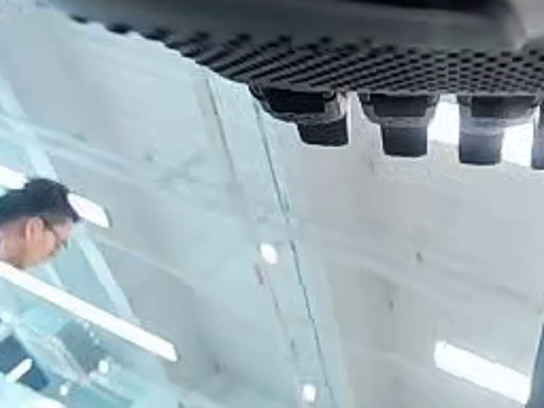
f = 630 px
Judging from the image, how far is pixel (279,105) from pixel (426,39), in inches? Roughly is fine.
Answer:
Approximately 2 in.
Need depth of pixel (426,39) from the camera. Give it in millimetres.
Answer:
Approximately 59 mm.
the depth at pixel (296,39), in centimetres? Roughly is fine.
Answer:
Approximately 7 cm.
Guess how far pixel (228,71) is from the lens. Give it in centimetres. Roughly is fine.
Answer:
Approximately 8 cm.
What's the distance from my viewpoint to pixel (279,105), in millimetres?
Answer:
Approximately 108 mm.
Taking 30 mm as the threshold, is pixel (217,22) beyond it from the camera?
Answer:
Yes.
